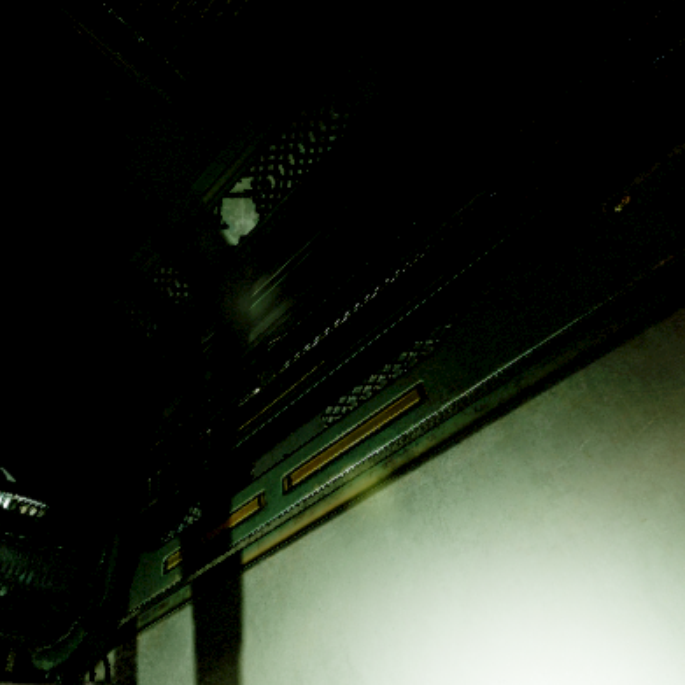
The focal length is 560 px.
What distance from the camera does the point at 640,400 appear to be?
4.42 feet

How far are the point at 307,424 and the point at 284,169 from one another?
1.38 meters

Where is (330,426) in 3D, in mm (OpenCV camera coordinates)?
(-46, 314, 1989)

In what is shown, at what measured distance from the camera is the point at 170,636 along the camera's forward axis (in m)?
2.09

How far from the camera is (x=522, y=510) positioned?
54.9 inches

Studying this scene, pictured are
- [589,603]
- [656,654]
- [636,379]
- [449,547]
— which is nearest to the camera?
[656,654]

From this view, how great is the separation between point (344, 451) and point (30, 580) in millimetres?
1465

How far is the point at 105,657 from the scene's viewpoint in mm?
2285

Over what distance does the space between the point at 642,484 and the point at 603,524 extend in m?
0.12

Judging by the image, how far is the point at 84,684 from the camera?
6.65 feet

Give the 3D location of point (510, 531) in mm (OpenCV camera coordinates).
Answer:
(425, 487, 1388)

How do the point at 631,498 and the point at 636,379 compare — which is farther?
the point at 636,379

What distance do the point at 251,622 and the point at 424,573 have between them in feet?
2.38

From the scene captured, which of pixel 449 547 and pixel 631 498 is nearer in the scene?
pixel 631 498

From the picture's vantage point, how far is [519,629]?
1248 mm

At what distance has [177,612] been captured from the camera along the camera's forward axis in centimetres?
213

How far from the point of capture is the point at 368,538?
1675 millimetres

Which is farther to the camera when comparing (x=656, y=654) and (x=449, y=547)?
(x=449, y=547)

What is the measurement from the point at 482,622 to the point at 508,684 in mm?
146

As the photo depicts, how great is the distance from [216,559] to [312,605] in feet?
1.82

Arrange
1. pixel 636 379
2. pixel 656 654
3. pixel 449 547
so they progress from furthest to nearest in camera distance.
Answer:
pixel 449 547, pixel 636 379, pixel 656 654

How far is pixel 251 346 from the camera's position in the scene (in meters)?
2.68

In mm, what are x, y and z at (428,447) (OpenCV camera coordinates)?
(262, 333, 1701)
